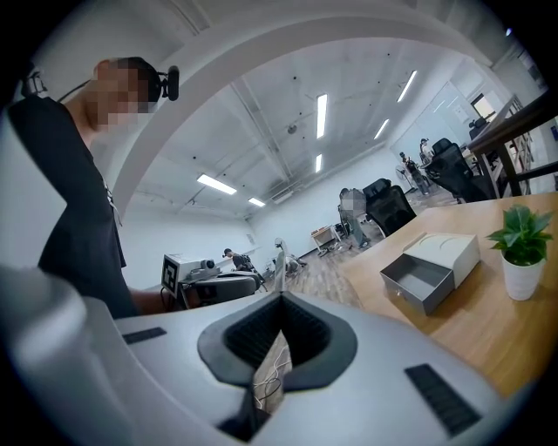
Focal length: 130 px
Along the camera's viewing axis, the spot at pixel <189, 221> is 3053 mm out.
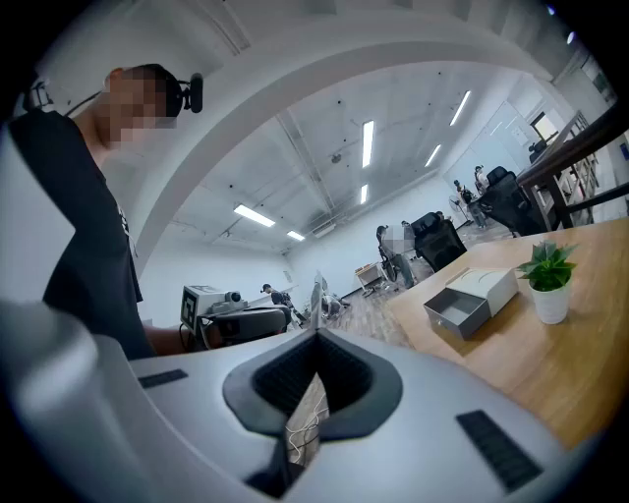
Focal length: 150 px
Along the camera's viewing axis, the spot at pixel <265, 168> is 2499 mm out.
